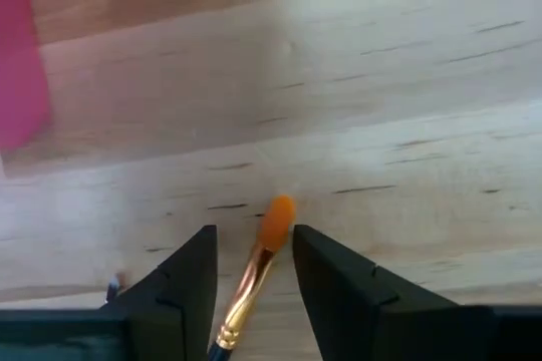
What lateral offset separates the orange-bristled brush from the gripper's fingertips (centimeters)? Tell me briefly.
Approximately 0.6 centimeters to the right.
